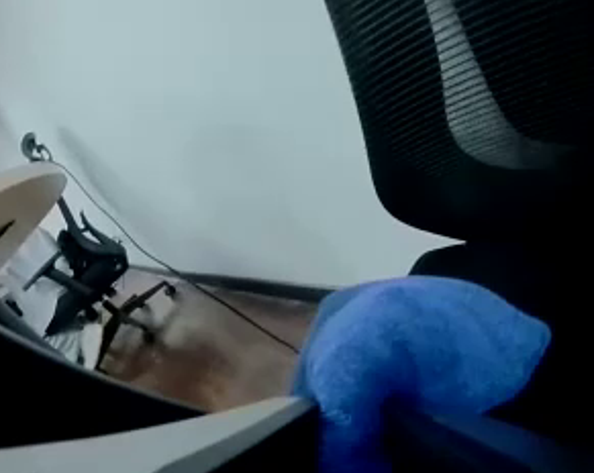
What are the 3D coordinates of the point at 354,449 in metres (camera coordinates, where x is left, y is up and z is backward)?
(-0.016, -0.069, -0.087)

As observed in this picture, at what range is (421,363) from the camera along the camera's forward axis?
9.4 cm

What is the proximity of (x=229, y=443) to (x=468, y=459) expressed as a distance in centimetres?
5.5

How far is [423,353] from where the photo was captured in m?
0.09

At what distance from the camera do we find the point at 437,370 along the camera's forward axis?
93mm

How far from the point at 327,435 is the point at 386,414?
2.0cm

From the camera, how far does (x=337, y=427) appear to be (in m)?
0.09

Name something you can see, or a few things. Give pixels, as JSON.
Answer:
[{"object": "blue cloth", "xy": [407, 353]}]

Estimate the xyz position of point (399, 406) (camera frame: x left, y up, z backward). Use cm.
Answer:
(-3.1, -5.5, -8.7)

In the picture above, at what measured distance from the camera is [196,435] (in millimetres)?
67

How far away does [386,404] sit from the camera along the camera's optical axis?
0.09m

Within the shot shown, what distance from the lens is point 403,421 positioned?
0.259 ft

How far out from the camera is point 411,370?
93 mm
